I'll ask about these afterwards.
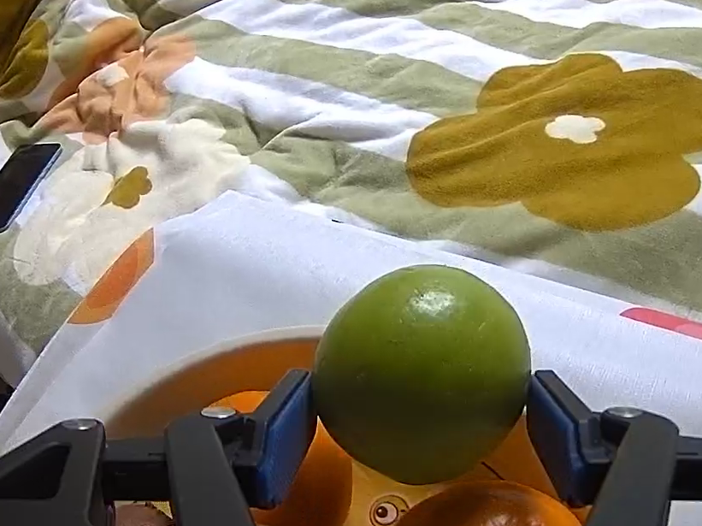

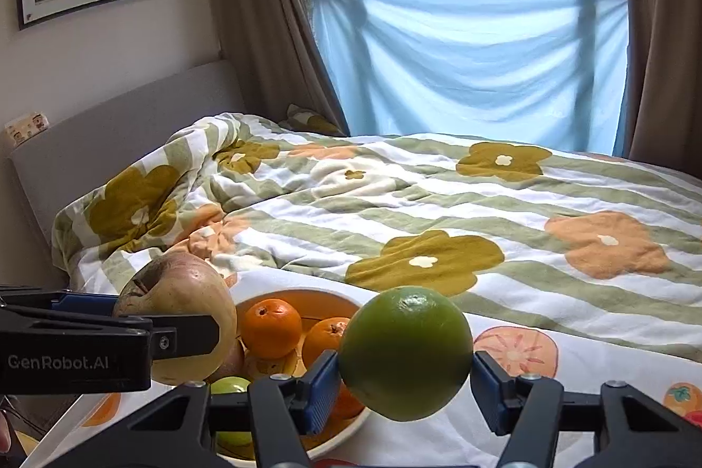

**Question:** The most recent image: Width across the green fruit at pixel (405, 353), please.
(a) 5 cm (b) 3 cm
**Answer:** a

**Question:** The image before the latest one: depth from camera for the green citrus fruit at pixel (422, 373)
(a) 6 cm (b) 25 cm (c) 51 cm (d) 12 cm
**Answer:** d

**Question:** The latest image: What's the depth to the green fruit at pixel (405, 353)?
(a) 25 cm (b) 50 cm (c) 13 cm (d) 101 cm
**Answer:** c

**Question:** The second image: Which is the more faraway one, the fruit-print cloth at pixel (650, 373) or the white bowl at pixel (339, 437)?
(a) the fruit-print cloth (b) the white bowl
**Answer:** a

